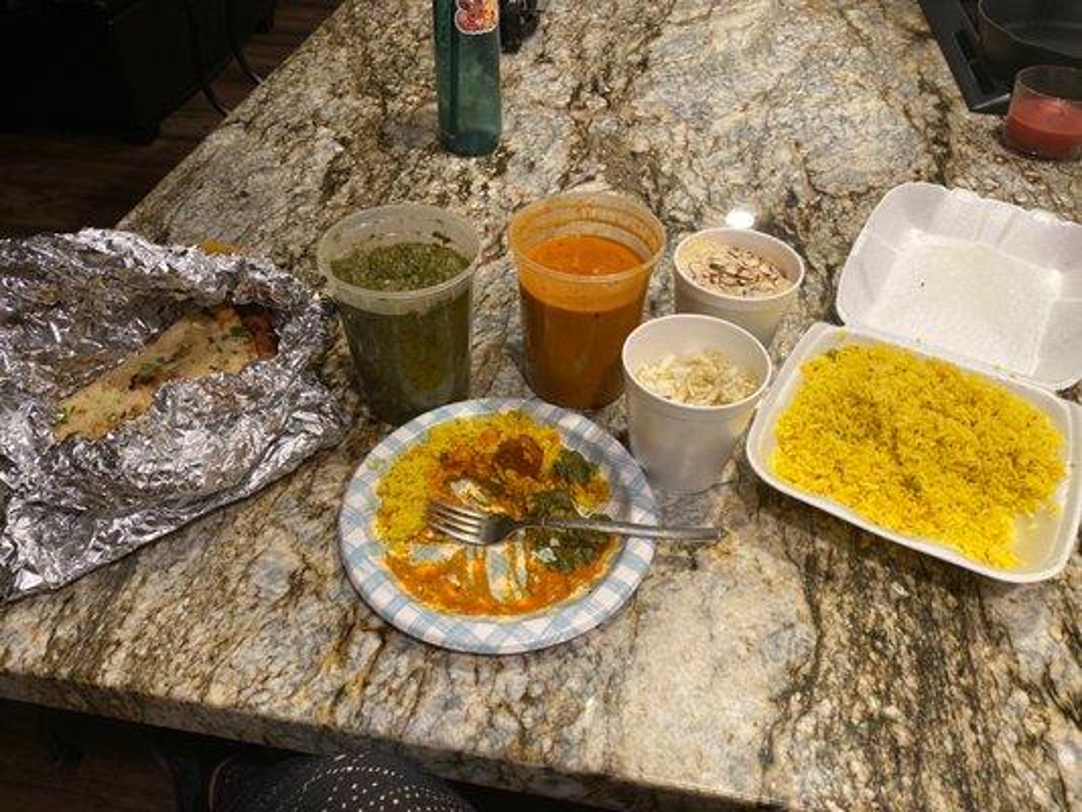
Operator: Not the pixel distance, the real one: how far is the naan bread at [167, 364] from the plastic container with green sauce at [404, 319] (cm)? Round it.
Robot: 20
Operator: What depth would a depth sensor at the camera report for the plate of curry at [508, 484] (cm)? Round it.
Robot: 89
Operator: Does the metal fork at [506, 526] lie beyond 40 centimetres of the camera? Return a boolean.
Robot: true
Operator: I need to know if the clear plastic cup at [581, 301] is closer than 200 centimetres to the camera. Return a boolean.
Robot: true
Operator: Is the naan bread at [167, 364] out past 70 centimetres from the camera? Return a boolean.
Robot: true
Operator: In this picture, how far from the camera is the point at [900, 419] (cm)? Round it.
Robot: 90
